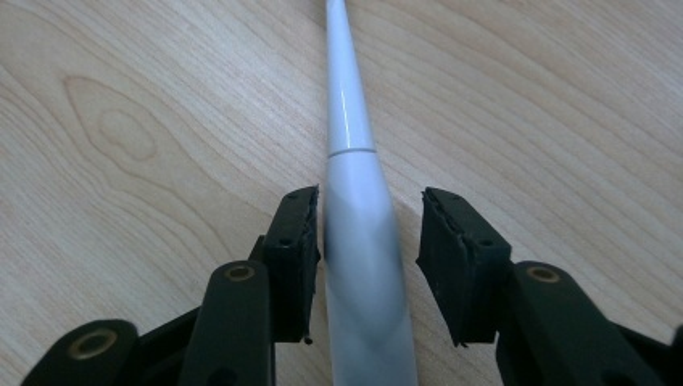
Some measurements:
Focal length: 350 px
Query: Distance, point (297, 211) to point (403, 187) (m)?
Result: Close to 0.052 m.
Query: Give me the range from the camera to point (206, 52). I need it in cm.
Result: Close to 13.0 cm.
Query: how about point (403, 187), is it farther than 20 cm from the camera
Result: No
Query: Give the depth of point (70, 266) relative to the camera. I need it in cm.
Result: Around 11.9 cm.
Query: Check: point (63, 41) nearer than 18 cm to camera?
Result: Yes
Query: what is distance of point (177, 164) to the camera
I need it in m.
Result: 0.124 m from the camera.
